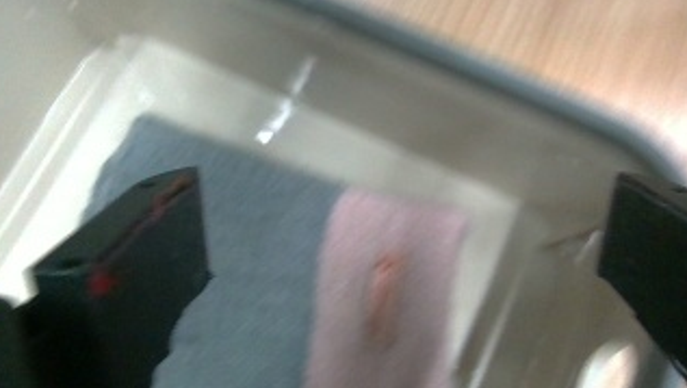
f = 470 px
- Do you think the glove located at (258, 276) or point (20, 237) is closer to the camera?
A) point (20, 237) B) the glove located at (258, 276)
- B) the glove located at (258, 276)
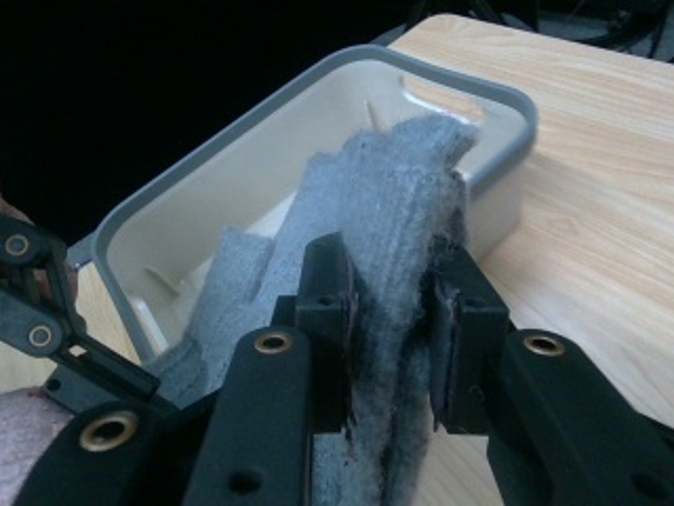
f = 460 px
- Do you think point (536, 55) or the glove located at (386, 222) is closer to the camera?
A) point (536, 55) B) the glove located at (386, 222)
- B) the glove located at (386, 222)
